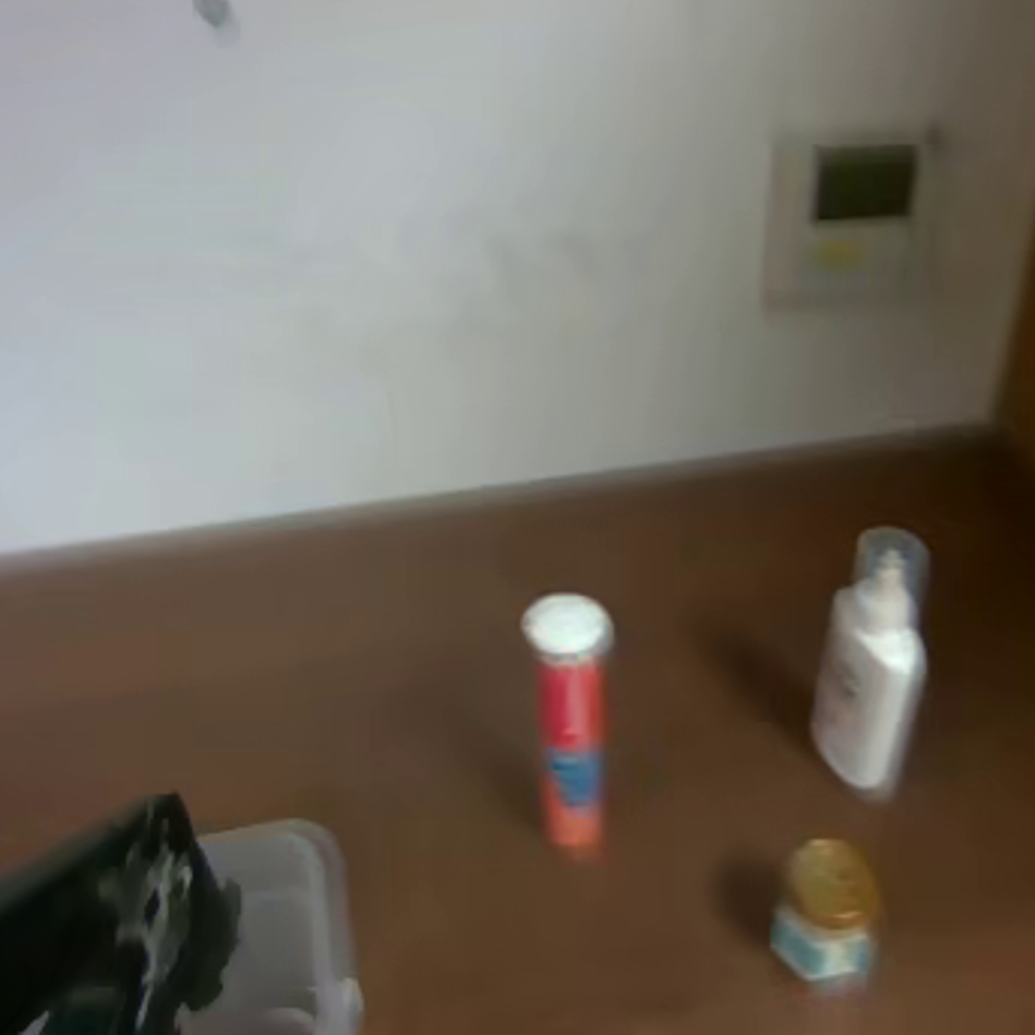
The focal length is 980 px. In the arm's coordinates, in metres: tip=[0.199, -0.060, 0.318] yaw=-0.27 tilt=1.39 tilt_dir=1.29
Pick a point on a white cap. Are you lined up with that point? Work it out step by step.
White cap: at (570, 627)
Where the gripper would land, going straight down: below the picture
Gap right in the picture ≈ -0.030 m
Gap up in the picture ≈ 0.244 m
Picture right, in the arm's axes = (cos(yaw), sin(yaw)) = (cos(-0.27), sin(-0.27)) = (0.964, -0.267)
Picture up, in the arm's axes = (-sin(yaw), cos(yaw)) = (0.267, 0.964)
Move = gap right · picture right + gap up · picture up = -0.030 · (0.964, -0.267) + 0.244 · (0.267, 0.964) = (0.036, 0.243) m
Goal = tip + move = (0.199, -0.060) + (0.036, 0.243) = (0.235, 0.183) m
Distance to move = √(0.036² + 0.243²) = 0.246 m
Lined up (within 0.02 m)? 0.246 ≥ 0.02, so no
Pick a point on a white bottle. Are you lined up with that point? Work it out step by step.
White bottle: at (871, 663)
Where the gripper would land, going straight down: below the picture
Gap right in the picture ≈ 0.112 m
Gap up in the picture ≈ 0.283 m
Picture right, in the arm's axes = (cos(yaw), sin(yaw)) = (cos(-0.27), sin(-0.27)) = (0.964, -0.267)
Picture up, in the arm's axes = (-sin(yaw), cos(yaw)) = (0.267, 0.964)
Move = gap right · picture right + gap up · picture up = 0.112 · (0.964, -0.267) + 0.283 · (0.267, 0.964) = (0.184, 0.243) m
Goal = tip + move = (0.199, -0.060) + (0.184, 0.243) = (0.383, 0.183) m
Distance to move = √(0.184² + 0.243²) = 0.305 m
Lined up (within 0.02 m)? 0.305 ≥ 0.02, so no
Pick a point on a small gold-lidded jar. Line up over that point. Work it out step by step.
Small gold-lidded jar: at (831, 898)
Where the gripper would land, going straight down: below the picture
Gap right in the picture ≈ 0.085 m
Gap up in the picture ≈ 0.178 m
Picture right, in the arm's axes = (cos(yaw), sin(yaw)) = (cos(-0.27), sin(-0.27)) = (0.964, -0.267)
Picture up, in the arm's axes = (-sin(yaw), cos(yaw)) = (0.267, 0.964)
Move = gap right · picture right + gap up · picture up = 0.085 · (0.964, -0.267) + 0.178 · (0.267, 0.964) = (0.129, 0.149) m
Goal = tip + move = (0.199, -0.060) + (0.129, 0.149) = (0.328, 0.089) m
Distance to move = √(0.129² + 0.149²) = 0.197 m
Lined up to begin with (within 0.02 m)? 0.197 ≥ 0.02, so no
